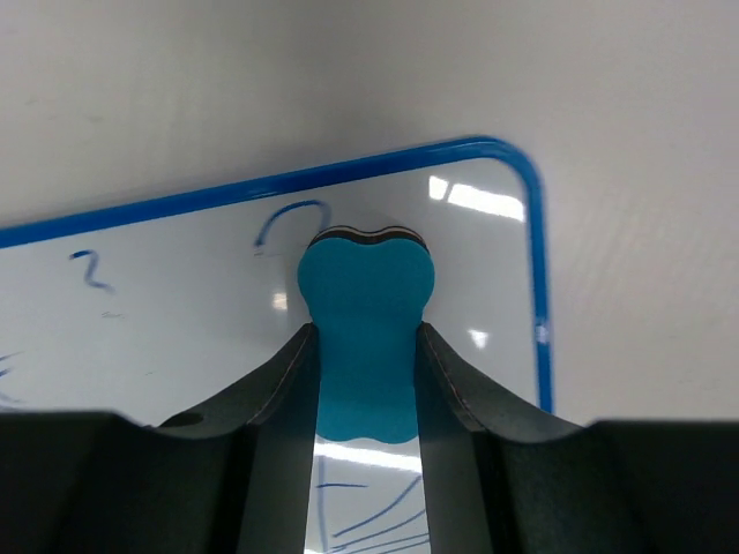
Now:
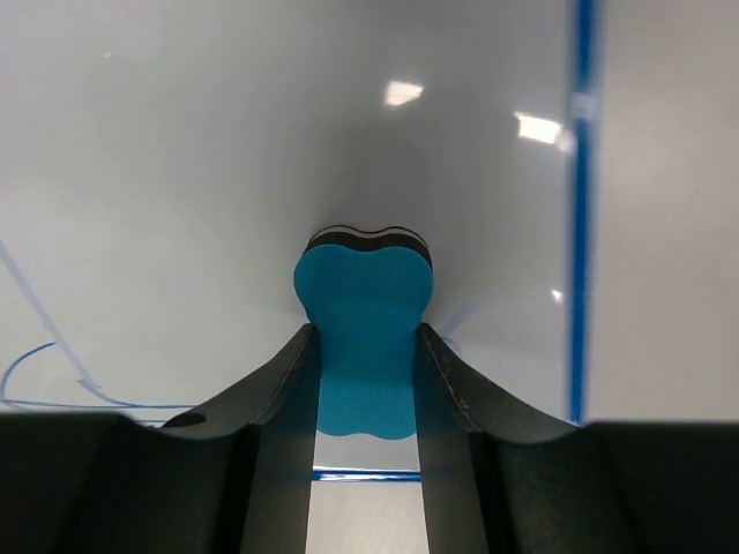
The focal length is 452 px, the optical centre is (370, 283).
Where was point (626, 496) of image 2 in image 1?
on the gripper
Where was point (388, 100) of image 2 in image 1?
hidden
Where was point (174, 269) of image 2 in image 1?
hidden
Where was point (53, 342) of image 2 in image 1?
hidden
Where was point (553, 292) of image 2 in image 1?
hidden
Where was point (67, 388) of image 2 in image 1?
out of view
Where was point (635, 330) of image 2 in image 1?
hidden
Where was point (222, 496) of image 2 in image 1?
on the gripper
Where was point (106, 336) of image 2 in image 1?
hidden
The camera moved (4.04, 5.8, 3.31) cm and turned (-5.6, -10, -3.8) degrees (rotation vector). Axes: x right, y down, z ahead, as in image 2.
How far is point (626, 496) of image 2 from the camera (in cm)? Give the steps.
Same point in image 1: it moves with the camera, so can't triangulate
Depth by eye ≈ 3.2 cm
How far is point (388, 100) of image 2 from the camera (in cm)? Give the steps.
Same point in image 1: hidden, so can't triangulate
Depth by eye ≈ 12.9 cm
